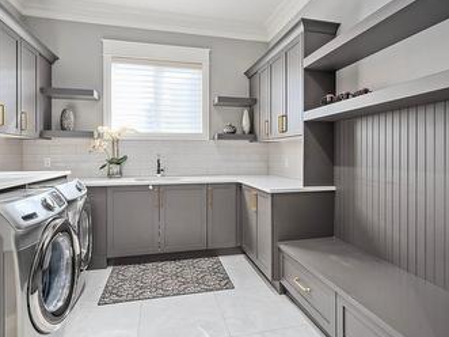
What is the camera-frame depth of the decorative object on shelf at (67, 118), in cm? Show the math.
Edge pixels: (67, 108), (67, 131)
True size across the line of sight: about 27.6 cm
Apparent size = 131 - 108 = 23 px
Focal length: about 280 px
Distance from the camera = focal length * true size / apparent size = 280 * 27.6 / 23 = 336.0 cm
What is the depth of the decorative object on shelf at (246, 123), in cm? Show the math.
Edge pixels: (246, 108), (246, 134)
True size across the line of sight: about 35.8 cm
Apparent size = 134 - 108 = 26 px
Distance from the camera = focal length * true size / apparent size = 280 * 35.8 / 26 = 385.5 cm
